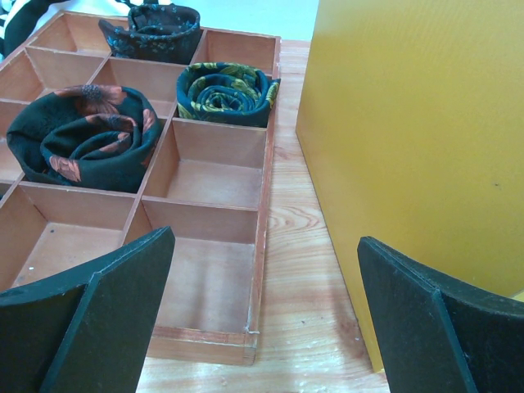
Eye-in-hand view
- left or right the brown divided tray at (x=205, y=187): left
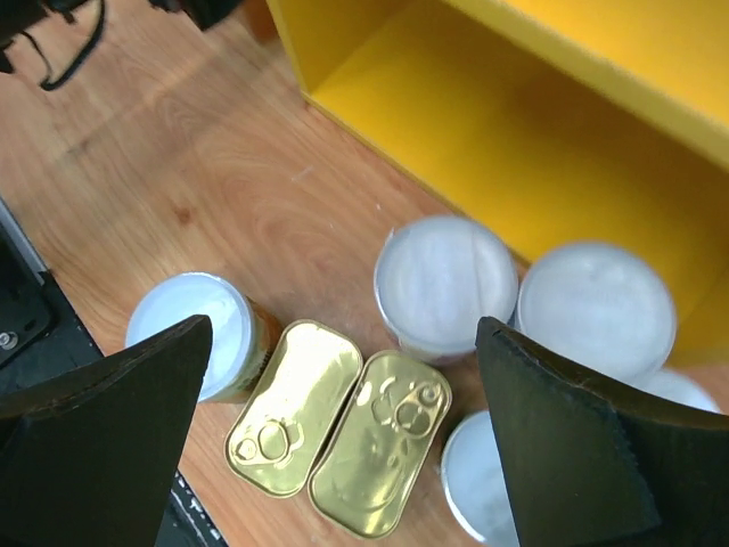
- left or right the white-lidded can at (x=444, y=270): right
